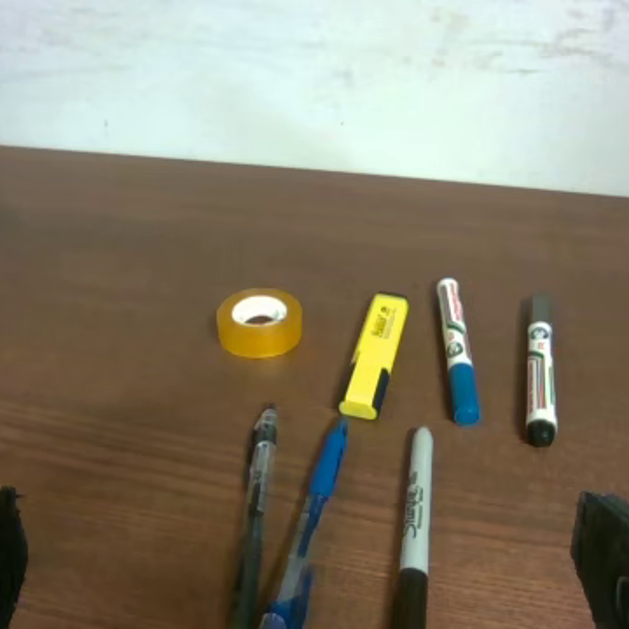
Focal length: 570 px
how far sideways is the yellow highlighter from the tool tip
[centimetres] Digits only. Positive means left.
-4.8
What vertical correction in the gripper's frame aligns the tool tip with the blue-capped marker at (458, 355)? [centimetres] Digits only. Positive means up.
-9.8
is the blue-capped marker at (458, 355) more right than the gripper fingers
Yes.
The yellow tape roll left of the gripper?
Yes.
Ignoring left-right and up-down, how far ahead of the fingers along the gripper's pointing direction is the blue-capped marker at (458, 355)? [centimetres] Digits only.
23.5
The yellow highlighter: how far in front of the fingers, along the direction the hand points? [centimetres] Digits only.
25.7
